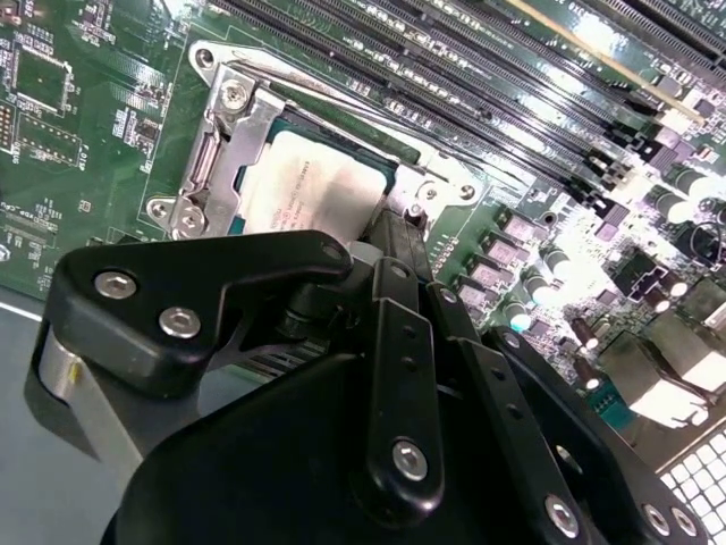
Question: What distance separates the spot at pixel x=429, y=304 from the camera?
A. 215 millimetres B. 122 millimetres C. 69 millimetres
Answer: B.

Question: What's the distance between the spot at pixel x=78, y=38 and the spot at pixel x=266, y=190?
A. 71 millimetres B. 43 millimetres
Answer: A.

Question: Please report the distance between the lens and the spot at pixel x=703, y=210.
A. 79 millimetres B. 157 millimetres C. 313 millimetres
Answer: B.

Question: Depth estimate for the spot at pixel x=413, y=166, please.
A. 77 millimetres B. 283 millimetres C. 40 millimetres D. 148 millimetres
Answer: D.

